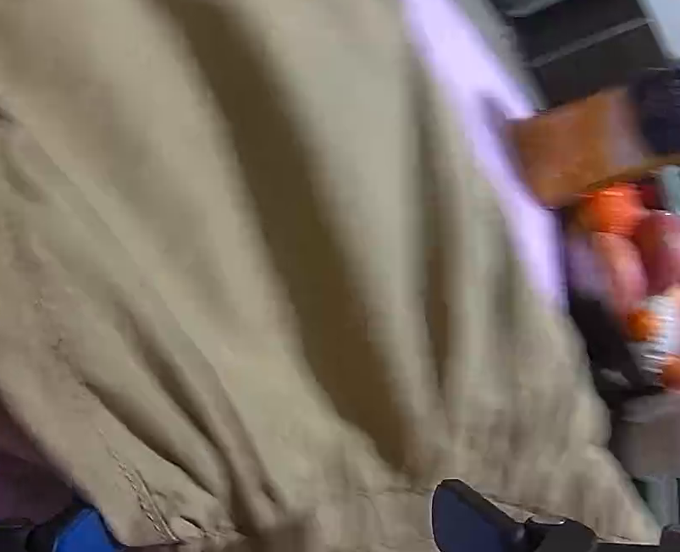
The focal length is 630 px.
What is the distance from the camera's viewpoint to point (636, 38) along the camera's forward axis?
209.1 centimetres

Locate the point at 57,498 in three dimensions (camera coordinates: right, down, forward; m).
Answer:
(-0.067, 0.052, 0.132)

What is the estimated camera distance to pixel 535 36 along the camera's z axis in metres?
2.317

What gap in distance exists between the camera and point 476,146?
46.1 cm

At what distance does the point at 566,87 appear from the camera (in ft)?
7.625

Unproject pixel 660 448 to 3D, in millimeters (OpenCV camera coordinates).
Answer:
(358, 180, 616)

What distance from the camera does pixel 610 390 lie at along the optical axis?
25.54 inches

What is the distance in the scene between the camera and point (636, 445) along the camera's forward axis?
0.638 meters

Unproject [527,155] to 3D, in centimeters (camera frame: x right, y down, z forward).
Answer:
(16.9, -11.1, 54.6)

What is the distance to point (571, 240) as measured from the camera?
1.911 feet

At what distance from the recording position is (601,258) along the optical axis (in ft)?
1.812

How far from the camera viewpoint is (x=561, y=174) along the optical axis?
1.767ft

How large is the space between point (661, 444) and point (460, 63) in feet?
1.490
